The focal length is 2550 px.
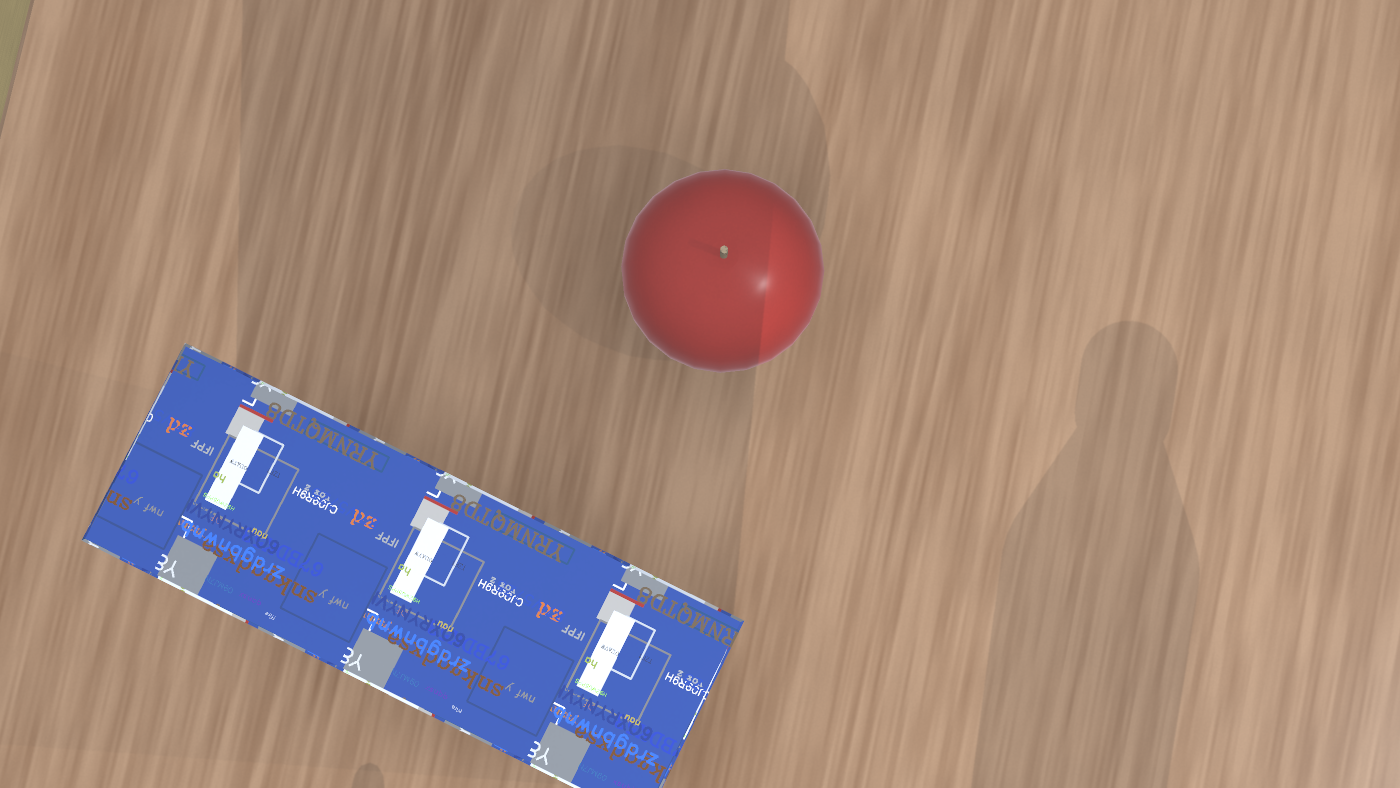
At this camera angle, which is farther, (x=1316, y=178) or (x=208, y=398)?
(x=1316, y=178)

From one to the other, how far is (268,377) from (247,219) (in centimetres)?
5.6

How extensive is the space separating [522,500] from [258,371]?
0.336 feet

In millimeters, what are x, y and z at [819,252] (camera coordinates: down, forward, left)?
(-47, 851, -40)

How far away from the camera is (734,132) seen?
897mm

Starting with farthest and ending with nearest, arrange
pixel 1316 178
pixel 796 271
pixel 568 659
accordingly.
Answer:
1. pixel 1316 178
2. pixel 796 271
3. pixel 568 659

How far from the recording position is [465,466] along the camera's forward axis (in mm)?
883

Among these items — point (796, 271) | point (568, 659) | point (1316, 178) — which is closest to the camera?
point (568, 659)

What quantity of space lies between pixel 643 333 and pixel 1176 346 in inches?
7.37

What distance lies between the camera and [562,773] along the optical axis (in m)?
0.653

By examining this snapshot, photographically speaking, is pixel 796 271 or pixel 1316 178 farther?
pixel 1316 178

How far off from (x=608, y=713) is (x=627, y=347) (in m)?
0.253

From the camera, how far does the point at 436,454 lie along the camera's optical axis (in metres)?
0.883

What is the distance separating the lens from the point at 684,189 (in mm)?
842

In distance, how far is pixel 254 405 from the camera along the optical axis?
0.664 m

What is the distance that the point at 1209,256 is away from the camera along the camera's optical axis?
89.2 centimetres

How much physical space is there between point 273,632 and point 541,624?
0.227ft

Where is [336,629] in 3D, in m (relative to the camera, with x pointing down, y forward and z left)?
(0.061, 0.658, 0.094)

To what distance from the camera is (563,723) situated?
65.5cm

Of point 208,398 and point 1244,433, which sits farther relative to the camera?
point 1244,433

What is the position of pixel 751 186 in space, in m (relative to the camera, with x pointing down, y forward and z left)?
(-0.068, 0.842, -0.017)

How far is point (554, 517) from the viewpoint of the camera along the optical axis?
88.1 cm

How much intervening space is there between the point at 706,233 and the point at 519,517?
0.639 ft
